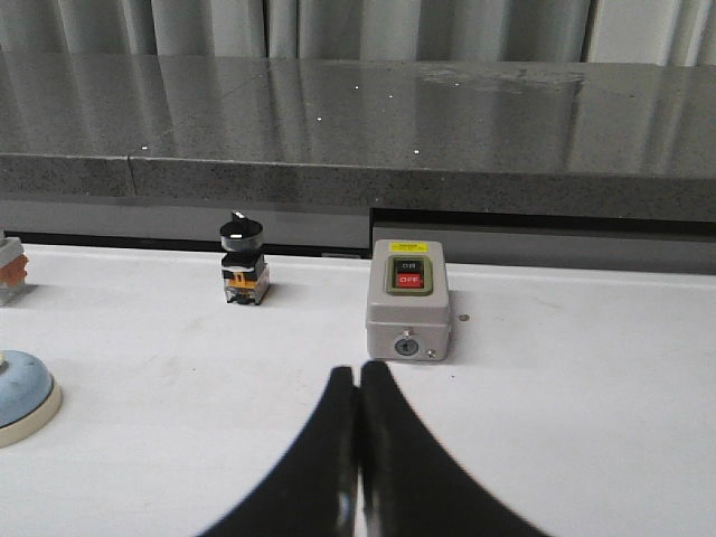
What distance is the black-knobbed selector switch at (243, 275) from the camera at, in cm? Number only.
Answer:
45.1
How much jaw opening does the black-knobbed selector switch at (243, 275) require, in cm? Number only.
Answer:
3.4
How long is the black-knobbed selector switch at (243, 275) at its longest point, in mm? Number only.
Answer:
78
